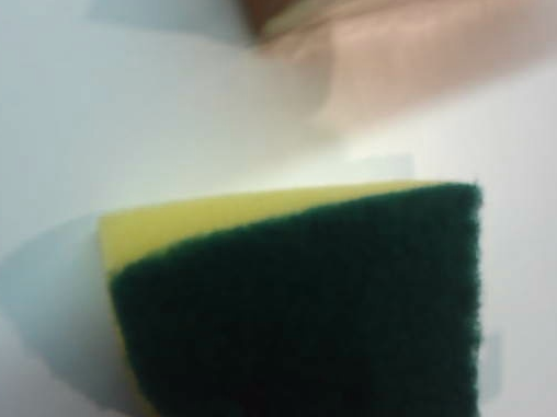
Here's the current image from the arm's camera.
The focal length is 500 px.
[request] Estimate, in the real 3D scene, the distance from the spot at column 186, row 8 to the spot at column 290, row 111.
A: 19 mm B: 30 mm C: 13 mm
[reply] B
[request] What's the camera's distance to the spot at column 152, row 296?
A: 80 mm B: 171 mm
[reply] A
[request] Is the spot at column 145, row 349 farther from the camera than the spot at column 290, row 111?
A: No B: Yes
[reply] A
